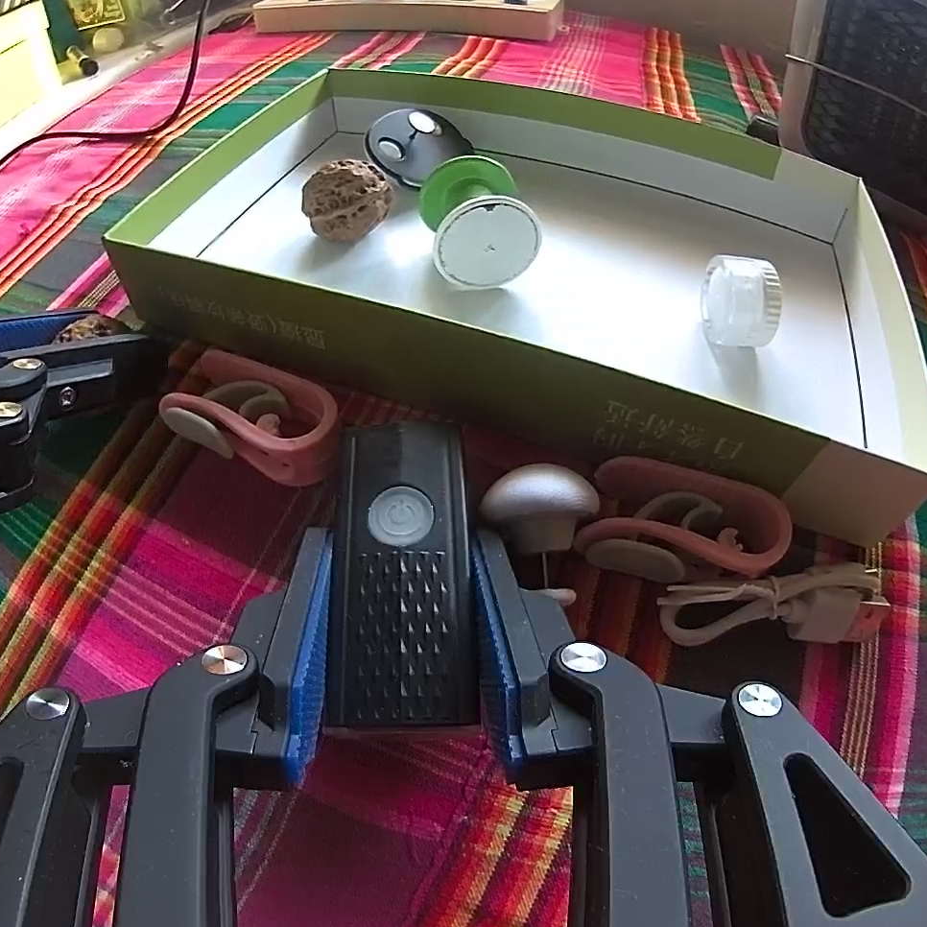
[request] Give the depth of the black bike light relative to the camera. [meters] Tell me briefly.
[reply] 0.106 m.
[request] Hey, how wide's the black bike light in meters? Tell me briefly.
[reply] About 0.026 m, judging by the image.
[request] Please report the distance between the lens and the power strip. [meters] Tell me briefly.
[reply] Depth: 0.381 m.
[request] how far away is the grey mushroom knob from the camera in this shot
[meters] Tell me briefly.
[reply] It's 0.113 m away.
